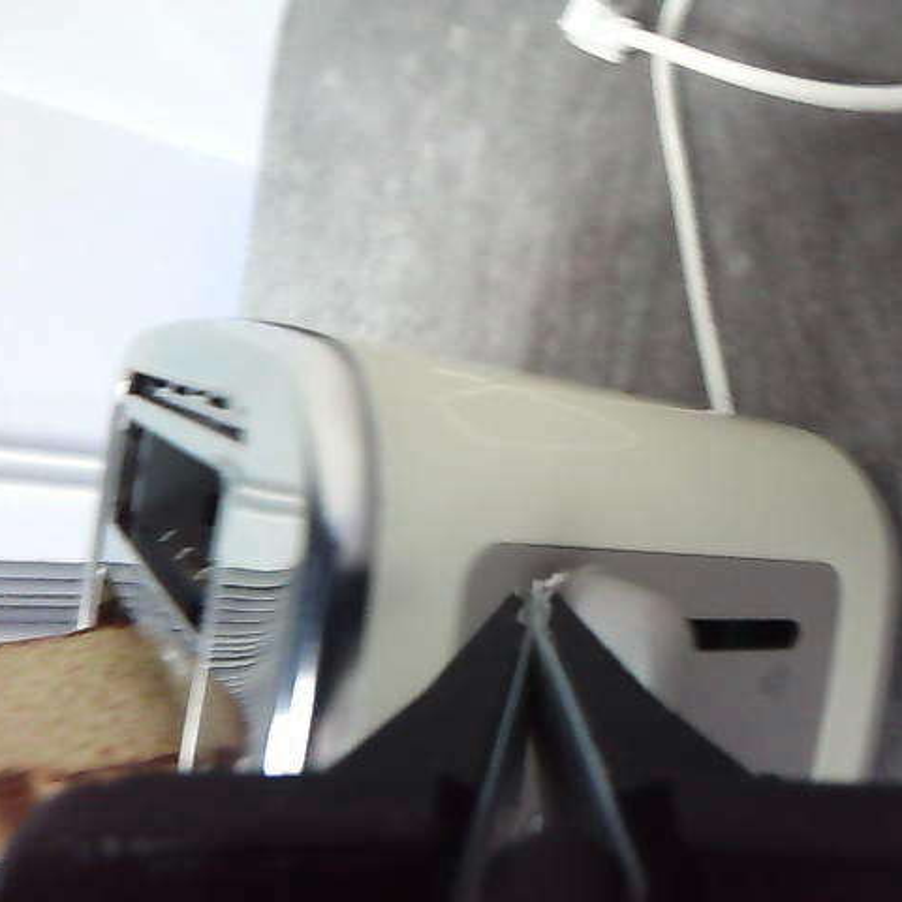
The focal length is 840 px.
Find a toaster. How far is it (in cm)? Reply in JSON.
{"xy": [327, 506], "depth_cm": 15.4}
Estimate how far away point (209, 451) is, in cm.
20.2
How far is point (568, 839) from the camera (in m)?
0.080
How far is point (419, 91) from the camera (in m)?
0.572
